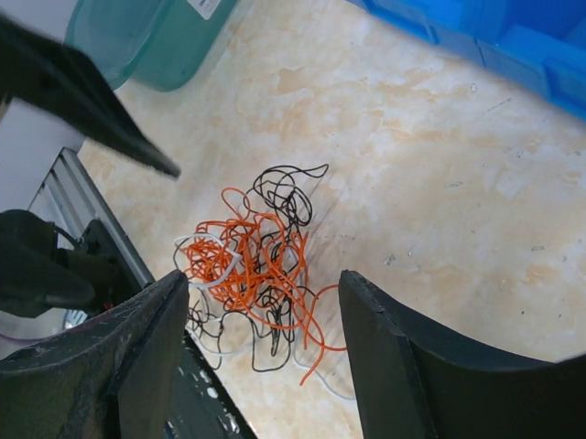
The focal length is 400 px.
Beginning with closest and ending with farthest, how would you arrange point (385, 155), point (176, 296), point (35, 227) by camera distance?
point (176, 296) → point (385, 155) → point (35, 227)

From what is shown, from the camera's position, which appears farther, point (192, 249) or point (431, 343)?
point (192, 249)

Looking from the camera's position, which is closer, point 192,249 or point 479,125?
point 479,125

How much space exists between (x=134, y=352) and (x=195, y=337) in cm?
28.1

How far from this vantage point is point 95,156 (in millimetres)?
563

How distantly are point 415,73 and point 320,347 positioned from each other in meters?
0.214

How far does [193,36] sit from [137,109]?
147mm

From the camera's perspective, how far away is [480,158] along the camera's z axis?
0.840 feet

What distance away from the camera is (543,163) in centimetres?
23.5

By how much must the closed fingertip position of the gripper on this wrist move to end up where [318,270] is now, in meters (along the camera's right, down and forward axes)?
(0.029, 0.017, 0.152)

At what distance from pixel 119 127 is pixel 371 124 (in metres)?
0.194

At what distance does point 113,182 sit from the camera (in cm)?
51.1

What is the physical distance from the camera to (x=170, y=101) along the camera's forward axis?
0.485 m

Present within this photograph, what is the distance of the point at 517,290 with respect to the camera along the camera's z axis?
0.738 ft

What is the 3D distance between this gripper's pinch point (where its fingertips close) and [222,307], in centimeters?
21.1

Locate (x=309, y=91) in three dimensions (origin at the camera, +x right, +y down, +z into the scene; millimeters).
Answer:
(15, -114, 355)

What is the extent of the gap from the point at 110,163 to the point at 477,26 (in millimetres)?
473

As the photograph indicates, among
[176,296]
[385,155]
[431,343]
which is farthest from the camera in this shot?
[385,155]

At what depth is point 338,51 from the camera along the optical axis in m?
0.349

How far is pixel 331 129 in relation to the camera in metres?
0.330

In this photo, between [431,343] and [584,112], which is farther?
[584,112]

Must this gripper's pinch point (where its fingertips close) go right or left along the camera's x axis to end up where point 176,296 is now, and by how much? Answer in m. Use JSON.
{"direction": "left", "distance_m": 0.027}

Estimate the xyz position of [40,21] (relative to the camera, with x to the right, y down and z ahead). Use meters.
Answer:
(-0.347, -0.273, 0.526)

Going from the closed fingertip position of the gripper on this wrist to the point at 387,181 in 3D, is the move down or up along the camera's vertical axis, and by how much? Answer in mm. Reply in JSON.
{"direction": "up", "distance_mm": 49}

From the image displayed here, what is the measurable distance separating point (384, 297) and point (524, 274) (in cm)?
15.3

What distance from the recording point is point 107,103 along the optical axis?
0.180 metres

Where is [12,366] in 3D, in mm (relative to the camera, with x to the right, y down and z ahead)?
(-43, 23, 58)
